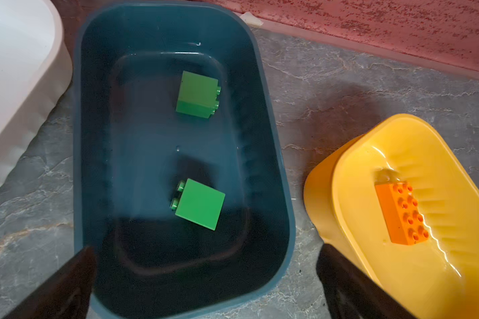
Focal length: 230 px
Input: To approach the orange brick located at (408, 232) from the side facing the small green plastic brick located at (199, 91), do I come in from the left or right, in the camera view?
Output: left
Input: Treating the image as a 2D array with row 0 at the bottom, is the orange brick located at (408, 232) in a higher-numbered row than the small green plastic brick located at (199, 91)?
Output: no
